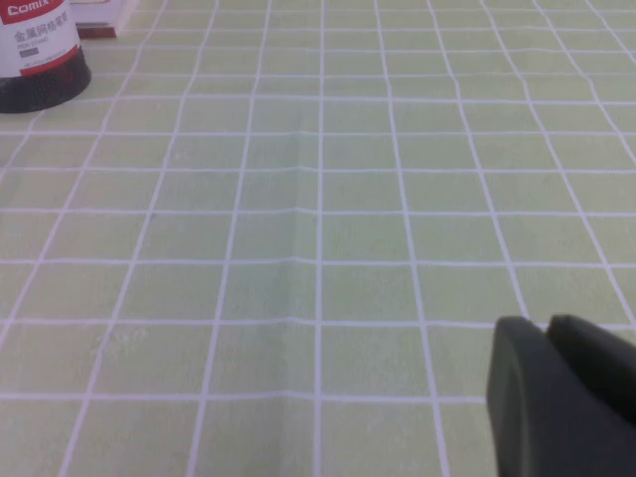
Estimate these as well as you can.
depth of point (181,330) (meters): 0.270
far object point (509,382) vs point (513,130): point (513,130)
point (426,19) distance from point (148,89) (meters): 0.238
point (200,276) camera distance (meters): 0.294
true distance point (613,371) to point (509,382) (meters): 0.018
